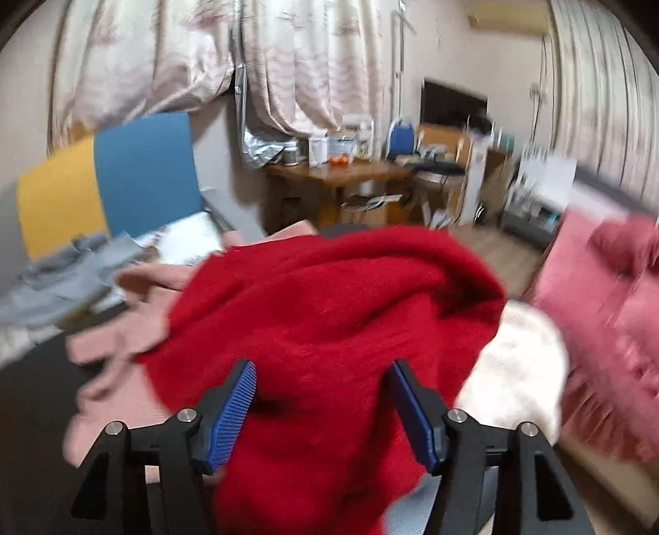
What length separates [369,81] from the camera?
1.097m

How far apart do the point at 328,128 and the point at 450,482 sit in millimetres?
1244

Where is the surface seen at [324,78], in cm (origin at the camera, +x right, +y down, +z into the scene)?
(-1.4, -87.8, 99.6)

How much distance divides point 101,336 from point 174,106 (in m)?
0.889

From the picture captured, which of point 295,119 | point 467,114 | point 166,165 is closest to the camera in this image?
point 166,165

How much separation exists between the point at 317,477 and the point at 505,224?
1943 millimetres

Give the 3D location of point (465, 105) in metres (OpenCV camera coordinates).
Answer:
(0.899, -1.088, 1.341)

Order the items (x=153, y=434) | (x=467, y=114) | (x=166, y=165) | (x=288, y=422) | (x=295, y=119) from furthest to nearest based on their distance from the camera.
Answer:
1. (x=467, y=114)
2. (x=295, y=119)
3. (x=166, y=165)
4. (x=288, y=422)
5. (x=153, y=434)

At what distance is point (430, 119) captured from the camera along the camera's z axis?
1.286 metres

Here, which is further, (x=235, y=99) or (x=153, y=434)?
(x=235, y=99)

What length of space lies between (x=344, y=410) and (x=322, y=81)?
127.7 centimetres

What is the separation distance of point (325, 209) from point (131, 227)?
2.469 ft

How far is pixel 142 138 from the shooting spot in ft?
2.218

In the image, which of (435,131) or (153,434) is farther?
(435,131)

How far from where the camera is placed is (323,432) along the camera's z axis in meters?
0.100

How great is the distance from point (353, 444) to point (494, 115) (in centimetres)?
219.6

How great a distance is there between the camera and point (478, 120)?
4.436ft

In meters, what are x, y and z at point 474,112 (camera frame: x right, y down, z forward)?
(0.985, -1.081, 1.384)

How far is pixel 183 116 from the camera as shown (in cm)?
74.3

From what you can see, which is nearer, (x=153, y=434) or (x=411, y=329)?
(x=153, y=434)

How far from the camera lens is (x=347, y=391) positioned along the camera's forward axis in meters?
0.106

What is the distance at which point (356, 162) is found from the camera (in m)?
1.096

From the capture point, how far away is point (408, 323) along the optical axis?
12.5 centimetres
